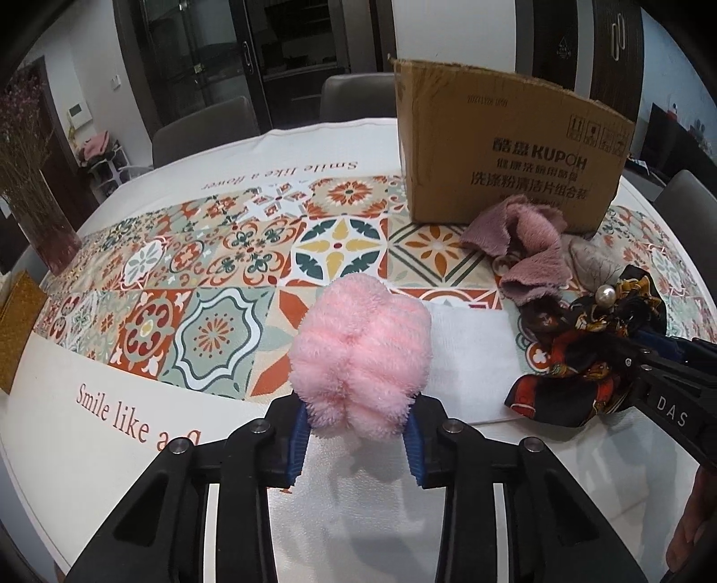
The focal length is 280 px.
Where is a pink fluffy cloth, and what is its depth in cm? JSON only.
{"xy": [358, 354], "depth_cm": 9.7}
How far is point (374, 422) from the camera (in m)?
0.09
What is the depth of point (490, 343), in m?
0.17
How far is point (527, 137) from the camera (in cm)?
16.2
